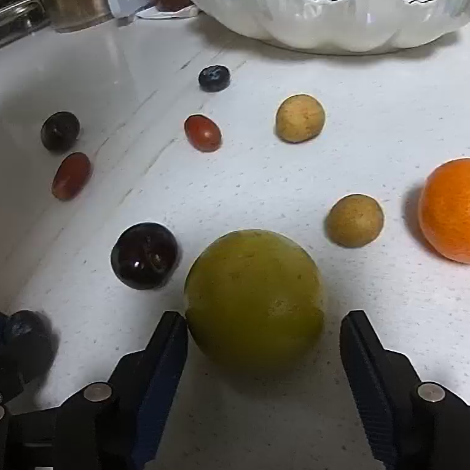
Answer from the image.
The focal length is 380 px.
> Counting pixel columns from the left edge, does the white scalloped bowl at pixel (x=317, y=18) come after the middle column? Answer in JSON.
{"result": "yes"}
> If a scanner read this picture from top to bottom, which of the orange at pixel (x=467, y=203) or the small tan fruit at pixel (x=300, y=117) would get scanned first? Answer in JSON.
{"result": "the small tan fruit"}
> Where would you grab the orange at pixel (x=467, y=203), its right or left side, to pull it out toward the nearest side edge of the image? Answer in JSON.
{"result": "right"}
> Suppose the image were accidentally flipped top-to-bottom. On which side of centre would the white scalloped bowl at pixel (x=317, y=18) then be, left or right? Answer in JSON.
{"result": "right"}
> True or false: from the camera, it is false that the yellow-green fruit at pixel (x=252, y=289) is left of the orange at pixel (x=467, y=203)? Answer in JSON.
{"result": "false"}
